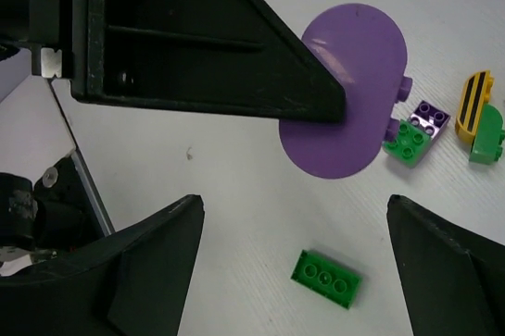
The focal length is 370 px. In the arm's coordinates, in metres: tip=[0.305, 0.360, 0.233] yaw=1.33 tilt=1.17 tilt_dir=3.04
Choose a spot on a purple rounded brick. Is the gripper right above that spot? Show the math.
Purple rounded brick: at (357, 42)
Spot straight below the gripper: (370, 238)
Error right in the picture ≈ 0.033 m (measured in the arm's xy plane; from this camera angle, the point appears left of the landing spot)
Error up in the picture ≈ 0.050 m
Picture right, in the arm's axes = (cos(yaw), sin(yaw)) = (cos(1.33), sin(1.33)) = (0.238, 0.971)
Picture up, in the arm's axes = (-sin(yaw), cos(yaw)) = (-0.971, 0.238)
Move = error right × picture right + error up × picture up = 0.033 × (0.238, 0.971) + 0.050 × (-0.971, 0.238) = (-0.041, 0.044) m
Target = tip + move = (0.305, 0.360) + (-0.041, 0.044) = (0.264, 0.404) m
Length of the move = √((-0.041)² + 0.044²) = 0.060 m
Lined up (within 0.02 m)? 0.060 ≥ 0.02, so no
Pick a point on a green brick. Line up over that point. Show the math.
Green brick: at (316, 273)
Spot straight below the gripper: (370, 238)
Error right in the picture ≈ -0.053 m
Error up in the picture ≈ -0.033 m
Picture right, in the arm's axes = (cos(yaw), sin(yaw)) = (cos(1.33), sin(1.33)) = (0.238, 0.971)
Picture up, in the arm's axes = (-sin(yaw), cos(yaw)) = (-0.971, 0.238)
Move = error right × picture right + error up × picture up = -0.053 × (0.238, 0.971) + (-0.033) × (-0.971, 0.238) = (0.019, -0.059) m
Target = tip + move = (0.305, 0.360) + (0.019, -0.059) = (0.324, 0.301) m
Length of the move = √(0.019² + (-0.059)²) = 0.062 m
Lined up to begin with (within 0.02 m)? 0.062 ≥ 0.02, so no
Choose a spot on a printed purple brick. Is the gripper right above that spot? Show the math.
Printed purple brick: at (427, 118)
Spot straight below the gripper: (370, 238)
Error right in the picture ≈ 0.063 m
Error up in the picture ≈ 0.109 m
Picture right, in the arm's axes = (cos(yaw), sin(yaw)) = (cos(1.33), sin(1.33)) = (0.238, 0.971)
Picture up, in the arm's axes = (-sin(yaw), cos(yaw)) = (-0.971, 0.238)
Move = error right × picture right + error up × picture up = 0.063 × (0.238, 0.971) + 0.109 × (-0.971, 0.238) = (-0.091, 0.087) m
Target = tip + move = (0.305, 0.360) + (-0.091, 0.087) = (0.214, 0.447) m
Length of the move = √((-0.091)² + 0.087²) = 0.126 m
Lined up (within 0.02 m)? 0.126 ≥ 0.02, so no
